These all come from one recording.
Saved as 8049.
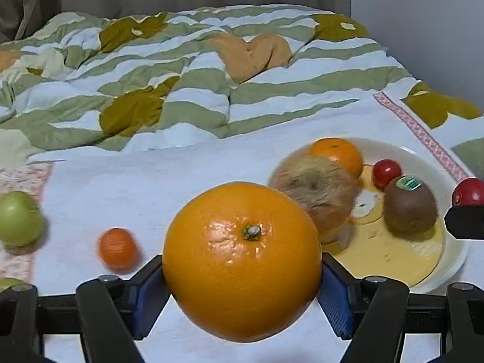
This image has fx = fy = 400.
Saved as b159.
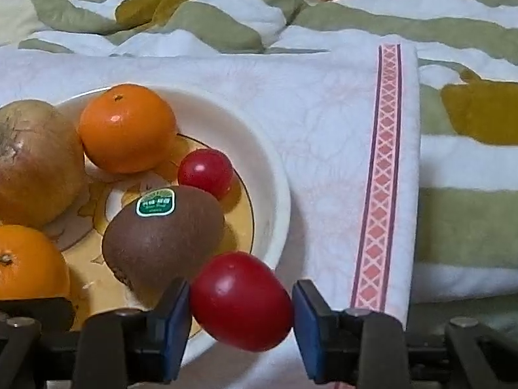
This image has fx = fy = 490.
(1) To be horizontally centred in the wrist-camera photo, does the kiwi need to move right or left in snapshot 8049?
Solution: left
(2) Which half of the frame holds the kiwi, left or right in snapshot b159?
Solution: left
